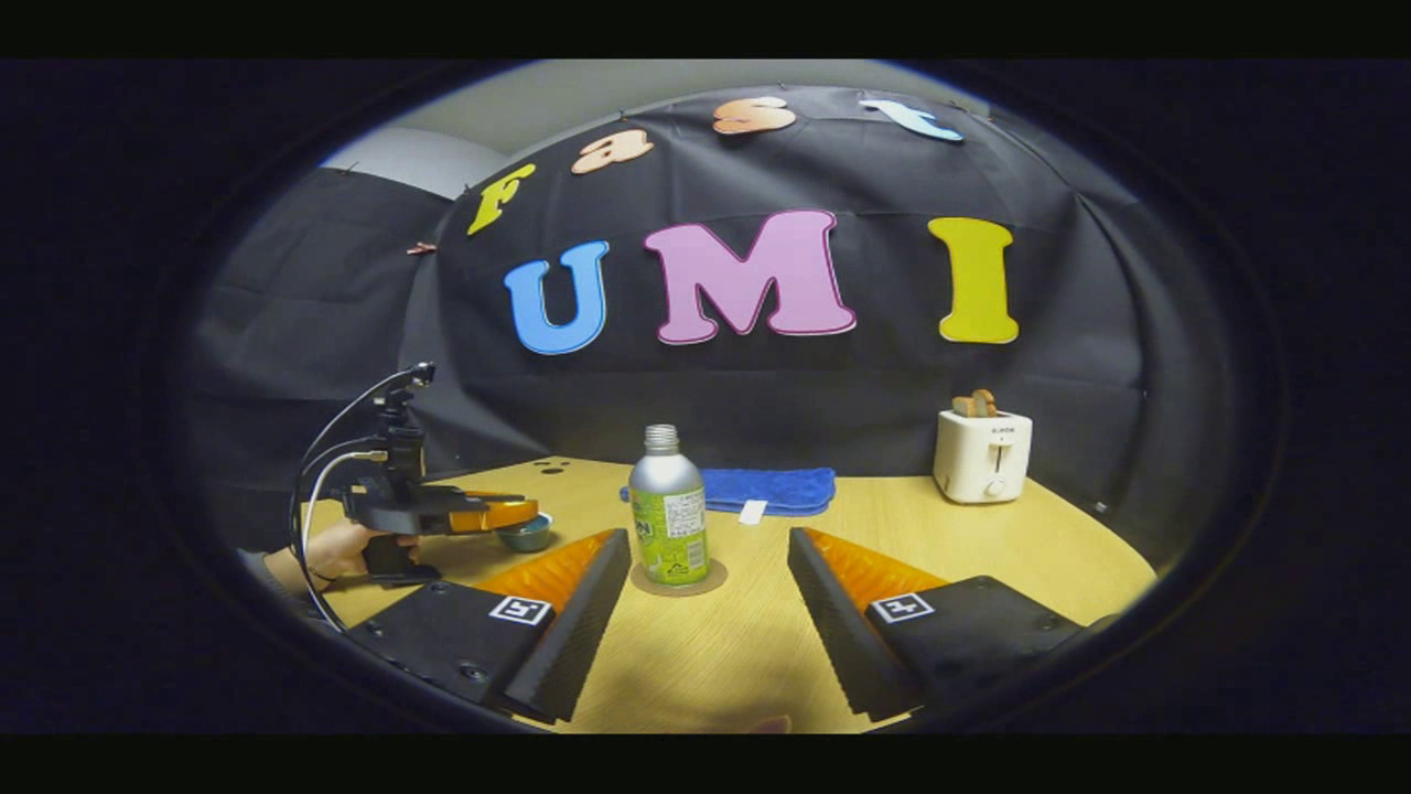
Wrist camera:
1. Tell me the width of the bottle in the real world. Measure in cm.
roughly 6.3 cm
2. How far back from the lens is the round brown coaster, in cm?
roughly 31.5 cm
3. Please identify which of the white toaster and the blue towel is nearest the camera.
the white toaster
